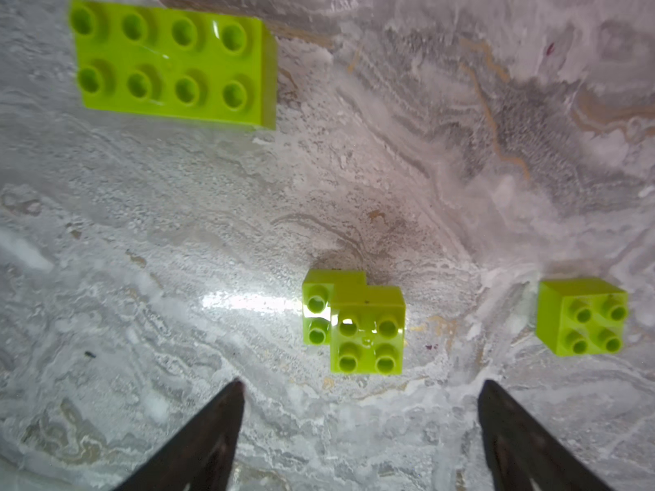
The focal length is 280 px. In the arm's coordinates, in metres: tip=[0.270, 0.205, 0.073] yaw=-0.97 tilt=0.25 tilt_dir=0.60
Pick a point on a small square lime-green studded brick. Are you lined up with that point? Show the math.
Small square lime-green studded brick: pixel (581, 307)
Spot straight below the gripper: (358, 351)
Error right in the picture ≈ 0.108 m
Error up in the picture ≈ 0.012 m
Picture right, in the arm's axes = (cos(yaw), sin(yaw)) = (cos(-0.97), sin(-0.97)) = (0.565, -0.825)
Picture up, in the arm's axes = (-sin(yaw), cos(yaw)) = (0.825, 0.565)
Move = error right × picture right + error up × picture up = 0.108 × (0.565, -0.825) + 0.012 × (0.825, 0.565) = (0.071, -0.082) m
Goal = tip + move = (0.270, 0.205) + (0.071, -0.082) = (0.341, 0.123) m
Distance to move = √(0.071² + (-0.082)²) = 0.108 m
Lined up (within 0.02 m)? 0.108 ≥ 0.02, so no
